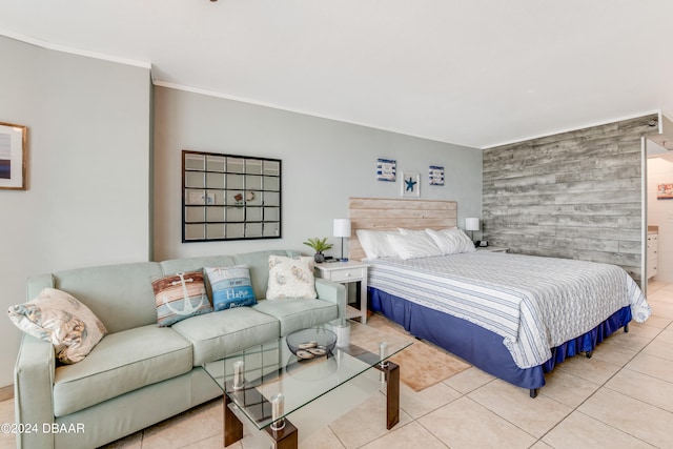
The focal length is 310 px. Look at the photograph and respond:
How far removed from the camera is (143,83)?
2490 millimetres

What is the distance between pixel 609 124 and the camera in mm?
3865

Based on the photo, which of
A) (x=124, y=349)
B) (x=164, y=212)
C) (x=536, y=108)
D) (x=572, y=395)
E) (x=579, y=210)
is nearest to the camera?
(x=124, y=349)

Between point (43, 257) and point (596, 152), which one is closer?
point (43, 257)

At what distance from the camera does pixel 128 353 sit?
1698mm

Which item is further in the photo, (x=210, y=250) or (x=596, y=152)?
(x=596, y=152)

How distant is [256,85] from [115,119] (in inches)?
47.1

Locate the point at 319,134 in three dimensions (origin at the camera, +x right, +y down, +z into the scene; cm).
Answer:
(-21, -108, 368)

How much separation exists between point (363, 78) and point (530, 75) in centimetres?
143

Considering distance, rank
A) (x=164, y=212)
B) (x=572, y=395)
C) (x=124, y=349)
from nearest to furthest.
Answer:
(x=124, y=349)
(x=572, y=395)
(x=164, y=212)

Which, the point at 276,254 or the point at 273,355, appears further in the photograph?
the point at 276,254

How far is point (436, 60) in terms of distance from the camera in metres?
2.40

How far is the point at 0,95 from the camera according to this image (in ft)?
6.81

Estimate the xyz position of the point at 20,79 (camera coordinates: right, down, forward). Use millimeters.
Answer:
(-2184, -1003, 2129)

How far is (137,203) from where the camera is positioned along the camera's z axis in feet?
8.18

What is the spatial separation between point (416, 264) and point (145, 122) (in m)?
2.90

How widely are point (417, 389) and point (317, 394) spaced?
1035mm

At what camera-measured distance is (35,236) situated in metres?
2.18

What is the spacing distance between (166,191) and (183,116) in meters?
0.73

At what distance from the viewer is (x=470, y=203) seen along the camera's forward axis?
528 cm

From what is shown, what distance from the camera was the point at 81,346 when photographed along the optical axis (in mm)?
1662

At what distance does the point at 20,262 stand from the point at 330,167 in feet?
9.34

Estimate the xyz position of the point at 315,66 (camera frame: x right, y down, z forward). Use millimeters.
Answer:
(-168, -1289, 2518)
